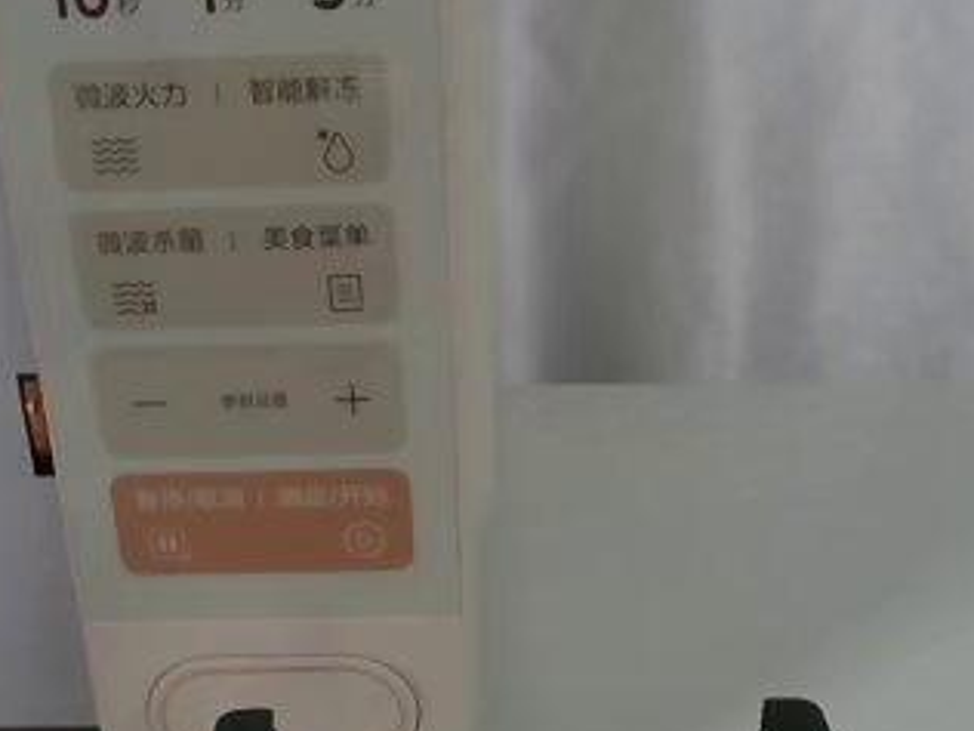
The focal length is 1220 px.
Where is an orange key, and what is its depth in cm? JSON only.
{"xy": [263, 519], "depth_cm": 23.9}
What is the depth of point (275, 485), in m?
0.236
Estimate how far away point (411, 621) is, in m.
0.248
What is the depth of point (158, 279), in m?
0.220
